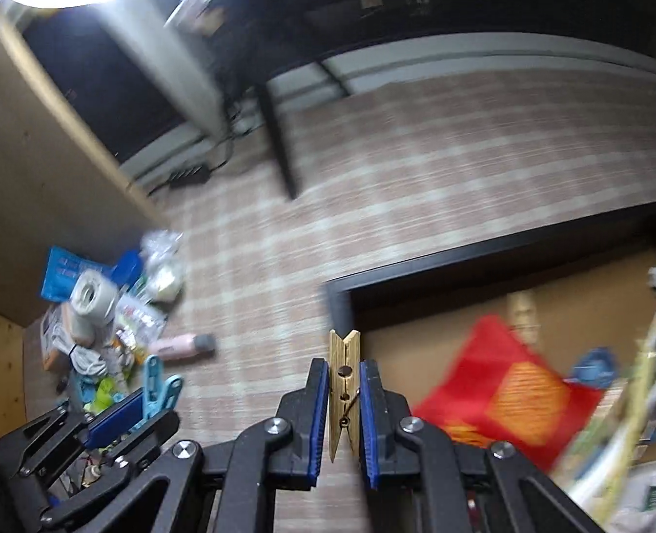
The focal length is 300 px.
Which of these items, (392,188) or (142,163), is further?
(142,163)

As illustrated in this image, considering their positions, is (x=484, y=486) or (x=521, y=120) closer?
(x=484, y=486)

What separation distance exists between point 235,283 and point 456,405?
20.6 cm

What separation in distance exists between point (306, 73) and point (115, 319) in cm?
35.8

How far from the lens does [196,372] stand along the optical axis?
0.245 m

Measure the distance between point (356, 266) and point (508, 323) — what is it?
0.125 meters

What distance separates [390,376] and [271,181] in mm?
213

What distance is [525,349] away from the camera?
0.147 meters

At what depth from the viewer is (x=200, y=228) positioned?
0.301m

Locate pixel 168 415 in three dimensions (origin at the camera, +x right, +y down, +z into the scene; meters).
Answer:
(-0.085, 0.075, 0.127)

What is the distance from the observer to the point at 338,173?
0.896 feet

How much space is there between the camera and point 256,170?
0.305 metres

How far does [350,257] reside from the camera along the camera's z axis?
9.46 inches

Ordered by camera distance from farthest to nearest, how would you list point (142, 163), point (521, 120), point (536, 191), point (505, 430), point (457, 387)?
point (142, 163)
point (521, 120)
point (536, 191)
point (457, 387)
point (505, 430)

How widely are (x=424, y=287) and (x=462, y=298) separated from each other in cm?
3.3

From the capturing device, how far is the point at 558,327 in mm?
172

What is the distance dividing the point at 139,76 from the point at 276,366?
1.200ft

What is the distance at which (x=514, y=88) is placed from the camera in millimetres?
258

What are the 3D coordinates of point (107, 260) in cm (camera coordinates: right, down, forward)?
(-28.8, -1.4, 31.7)

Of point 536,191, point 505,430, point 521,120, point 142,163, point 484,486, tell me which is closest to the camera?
point 484,486

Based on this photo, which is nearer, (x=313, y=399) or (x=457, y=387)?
(x=313, y=399)

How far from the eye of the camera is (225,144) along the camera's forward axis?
1.114 feet

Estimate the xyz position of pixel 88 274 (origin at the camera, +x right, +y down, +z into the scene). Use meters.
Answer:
(-0.272, 0.003, 0.262)
